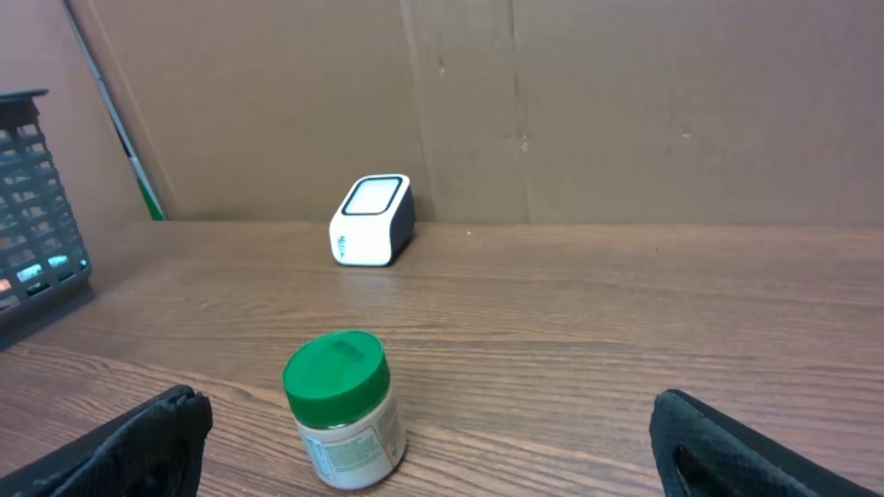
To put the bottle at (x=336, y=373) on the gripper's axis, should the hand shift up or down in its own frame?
down
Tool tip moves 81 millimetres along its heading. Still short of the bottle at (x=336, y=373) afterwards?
yes
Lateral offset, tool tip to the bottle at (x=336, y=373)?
left 6 centimetres
